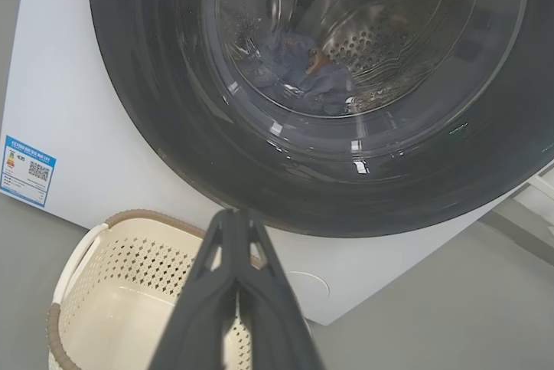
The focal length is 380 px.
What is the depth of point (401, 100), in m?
0.417
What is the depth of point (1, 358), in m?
0.401
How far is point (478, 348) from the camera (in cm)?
84.0
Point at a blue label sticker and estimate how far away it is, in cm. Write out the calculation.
Location: (27, 165)
Opposite edges: (3, 162), (49, 182)
Size in pixels = √((49 − 3)² + (182 − 162)²) = 50 px
Actual size ≈ 6.5 cm
Distance from the camera = focal length × actual size ÷ size in pixels = 380 × 6.5 ÷ 50 = 49.4 cm
